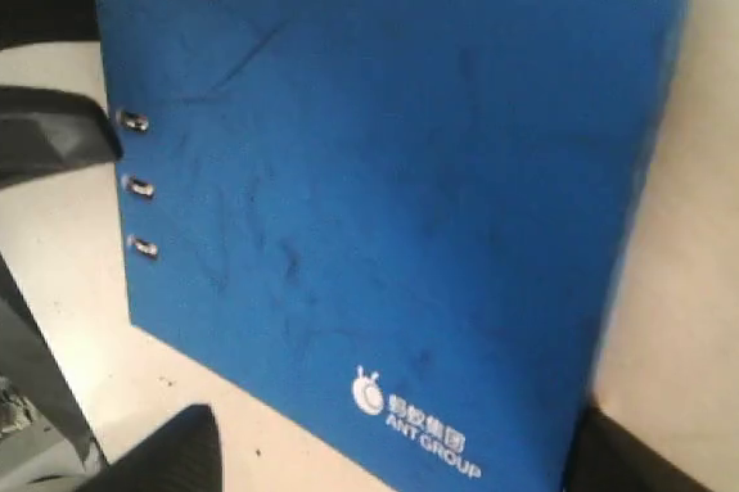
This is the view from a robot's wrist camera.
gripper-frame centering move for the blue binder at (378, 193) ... Left by 0.4 centimeters, then up by 4.6 centimeters.
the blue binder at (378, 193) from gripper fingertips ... 4.9 centimeters.
